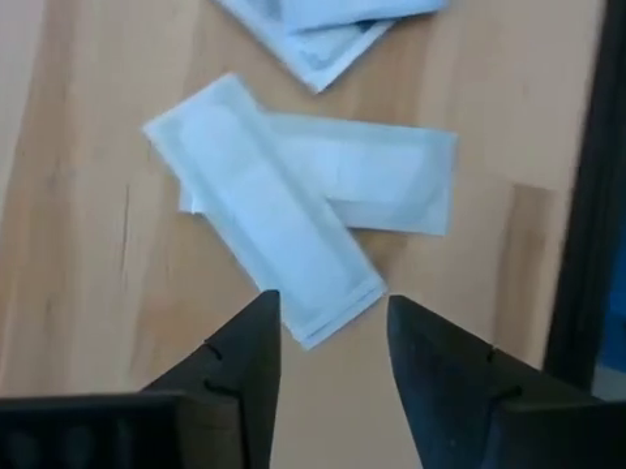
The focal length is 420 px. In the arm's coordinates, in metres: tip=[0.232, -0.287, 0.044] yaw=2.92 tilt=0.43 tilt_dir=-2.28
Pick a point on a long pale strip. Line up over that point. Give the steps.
Long pale strip: pixel (295, 249)
Where the gripper would land: (313, 299)
Gap right in the image ≈ -0.007 m
Gap up in the image ≈ 0.016 m
Image right, in the arm's axes = (cos(yaw), sin(yaw)) = (cos(2.92), sin(2.92)) = (-0.976, 0.220)
Image up, in the arm's axes = (-sin(yaw), cos(yaw)) = (-0.220, -0.976)
Move = gap right × image right + gap up × image up = -0.007 × (-0.976, 0.220) + 0.016 × (-0.220, -0.976) = (0.003, -0.017) m
New position = tip + move = (0.232, -0.287) + (0.003, -0.017) = (0.235, -0.304) m
Length of the move = √(0.003² + (-0.017)²) = 0.017 m
Already lined up (within 0.02 m)? 0.017 < 0.02, so yes
